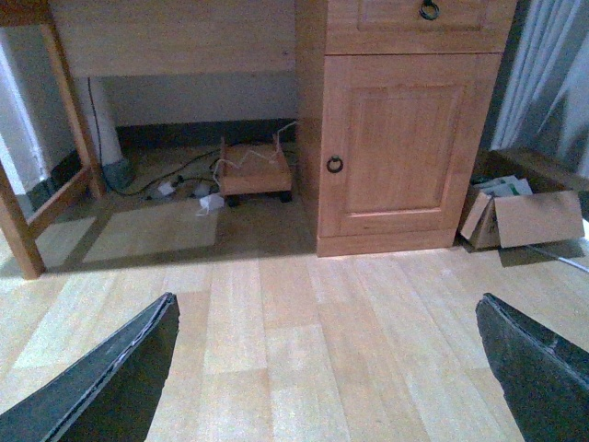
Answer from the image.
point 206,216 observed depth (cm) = 126.9
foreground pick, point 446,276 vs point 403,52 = point 403,52
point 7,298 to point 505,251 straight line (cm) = 134.3
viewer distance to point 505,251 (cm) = 103.9
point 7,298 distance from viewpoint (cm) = 92.5
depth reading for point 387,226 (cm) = 104.3
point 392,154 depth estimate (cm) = 94.2
